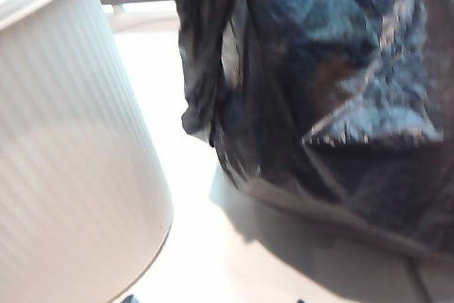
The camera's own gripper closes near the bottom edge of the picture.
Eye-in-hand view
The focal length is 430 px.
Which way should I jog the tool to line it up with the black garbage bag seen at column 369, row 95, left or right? right
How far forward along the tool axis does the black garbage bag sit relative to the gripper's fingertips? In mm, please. 132
